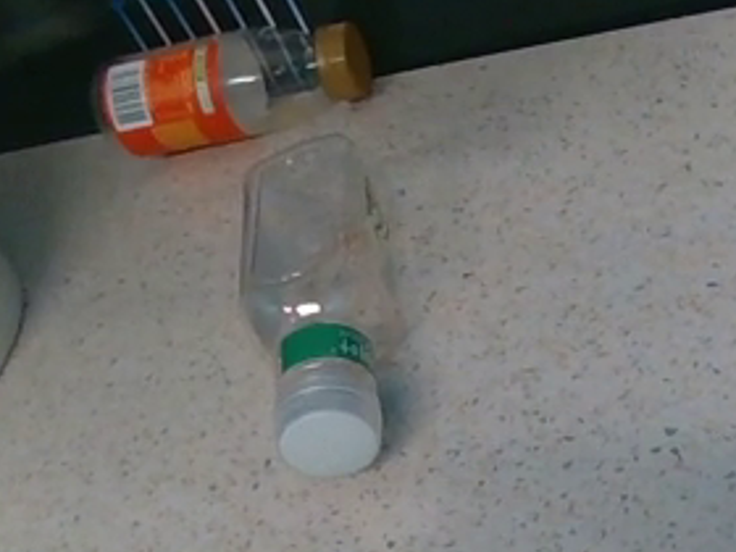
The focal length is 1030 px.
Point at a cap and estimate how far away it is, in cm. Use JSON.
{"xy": [337, 43], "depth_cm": 54.9}
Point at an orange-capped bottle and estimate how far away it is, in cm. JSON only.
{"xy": [227, 88], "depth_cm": 56.5}
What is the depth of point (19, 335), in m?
0.575
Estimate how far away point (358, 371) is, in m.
0.390
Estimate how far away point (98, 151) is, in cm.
67.4
